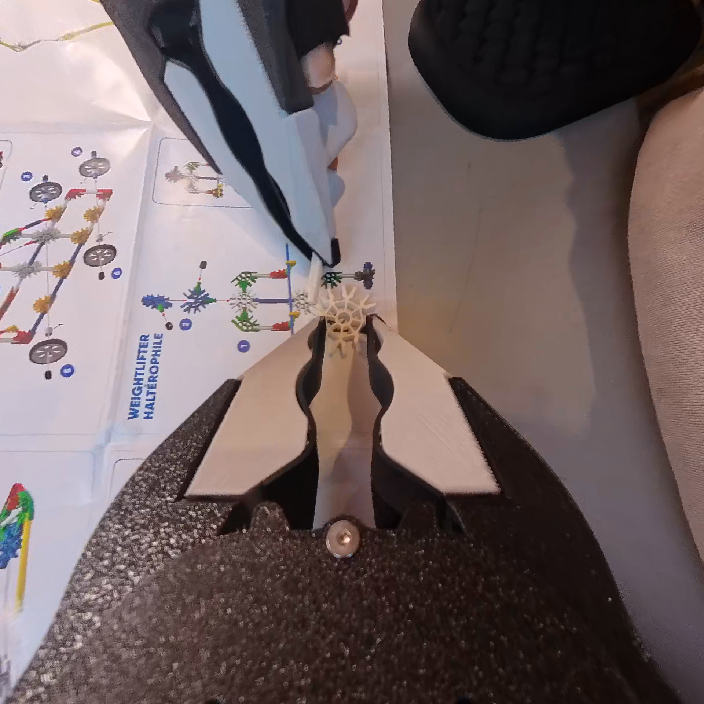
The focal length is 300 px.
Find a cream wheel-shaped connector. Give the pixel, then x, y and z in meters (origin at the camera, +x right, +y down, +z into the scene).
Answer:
[344,318], at (-0.004, -0.018, 0.159)

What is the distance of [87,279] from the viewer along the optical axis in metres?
0.162

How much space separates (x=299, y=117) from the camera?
4.30 inches

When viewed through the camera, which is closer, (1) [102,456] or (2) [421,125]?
(1) [102,456]

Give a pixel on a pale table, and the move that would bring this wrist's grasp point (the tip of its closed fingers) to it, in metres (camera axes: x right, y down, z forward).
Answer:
(495, 304), offset (0.080, -0.012, 0.012)

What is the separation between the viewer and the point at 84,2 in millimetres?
201

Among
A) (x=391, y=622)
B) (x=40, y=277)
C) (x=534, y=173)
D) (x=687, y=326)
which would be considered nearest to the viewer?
(x=391, y=622)

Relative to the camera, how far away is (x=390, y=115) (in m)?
0.191

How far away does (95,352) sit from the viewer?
0.154 m

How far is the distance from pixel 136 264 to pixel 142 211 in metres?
0.034

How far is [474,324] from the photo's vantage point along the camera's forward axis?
0.162 m

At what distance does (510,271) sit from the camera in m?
0.169

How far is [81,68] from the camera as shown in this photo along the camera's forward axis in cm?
19.2

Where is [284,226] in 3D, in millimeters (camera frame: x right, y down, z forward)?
(-34, -64, 150)

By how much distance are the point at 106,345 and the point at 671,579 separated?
29.7cm

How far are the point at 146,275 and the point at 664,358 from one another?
0.878 ft

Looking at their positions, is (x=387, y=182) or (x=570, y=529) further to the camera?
(x=387, y=182)

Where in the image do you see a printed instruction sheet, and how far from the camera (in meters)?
[114, 323], 0.157 meters

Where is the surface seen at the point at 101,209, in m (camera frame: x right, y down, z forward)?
(-0.146, -0.083, 0.172)

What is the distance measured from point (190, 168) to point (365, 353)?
0.156m
